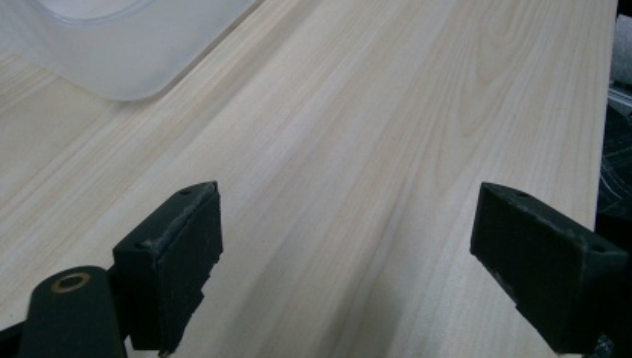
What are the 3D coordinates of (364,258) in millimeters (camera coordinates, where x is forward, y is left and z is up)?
(135, -20, -32)

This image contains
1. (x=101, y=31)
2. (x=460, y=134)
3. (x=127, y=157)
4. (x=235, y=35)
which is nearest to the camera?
(x=101, y=31)

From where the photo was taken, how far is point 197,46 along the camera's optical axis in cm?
16.9

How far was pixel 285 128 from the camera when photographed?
164 mm

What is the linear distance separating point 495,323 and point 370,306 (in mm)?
49

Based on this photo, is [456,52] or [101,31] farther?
[456,52]

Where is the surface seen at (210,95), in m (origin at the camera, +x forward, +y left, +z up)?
(0.171, 0.054, 0.043)

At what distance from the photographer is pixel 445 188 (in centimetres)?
15.4

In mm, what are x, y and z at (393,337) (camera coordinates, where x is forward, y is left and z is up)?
(121, -29, -58)

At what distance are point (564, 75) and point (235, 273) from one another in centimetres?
22.0

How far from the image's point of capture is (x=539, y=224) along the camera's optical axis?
71 mm

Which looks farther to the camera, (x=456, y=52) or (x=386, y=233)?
(x=456, y=52)

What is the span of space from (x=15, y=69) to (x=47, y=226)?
0.313 feet

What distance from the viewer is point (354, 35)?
0.202 m

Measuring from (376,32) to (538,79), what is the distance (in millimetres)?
101

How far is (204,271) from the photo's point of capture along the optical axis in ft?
0.269

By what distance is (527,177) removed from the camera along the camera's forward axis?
0.160 meters

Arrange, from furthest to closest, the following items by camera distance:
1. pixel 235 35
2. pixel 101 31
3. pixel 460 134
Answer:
1. pixel 235 35
2. pixel 460 134
3. pixel 101 31

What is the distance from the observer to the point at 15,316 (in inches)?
4.41

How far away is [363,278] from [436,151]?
0.075 meters

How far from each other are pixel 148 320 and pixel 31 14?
0.390 feet

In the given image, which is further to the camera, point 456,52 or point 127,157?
point 456,52

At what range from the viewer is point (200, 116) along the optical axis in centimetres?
16.3
